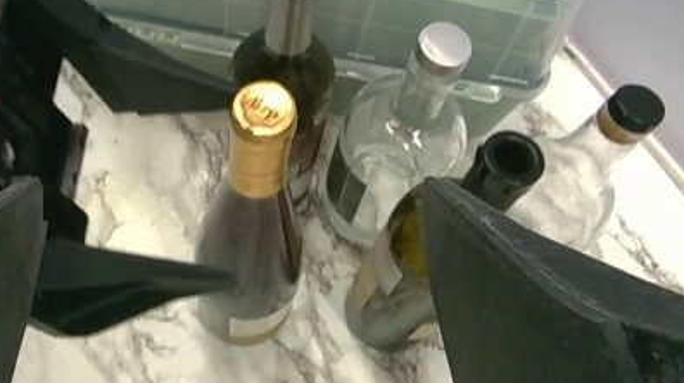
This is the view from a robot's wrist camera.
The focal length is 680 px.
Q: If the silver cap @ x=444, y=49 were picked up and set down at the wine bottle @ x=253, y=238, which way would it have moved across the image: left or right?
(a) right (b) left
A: b
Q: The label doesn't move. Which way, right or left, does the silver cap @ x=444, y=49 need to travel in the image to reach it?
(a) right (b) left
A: b
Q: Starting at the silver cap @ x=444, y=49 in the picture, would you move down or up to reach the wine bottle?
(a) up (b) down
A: b
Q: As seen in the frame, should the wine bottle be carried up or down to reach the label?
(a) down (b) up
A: a
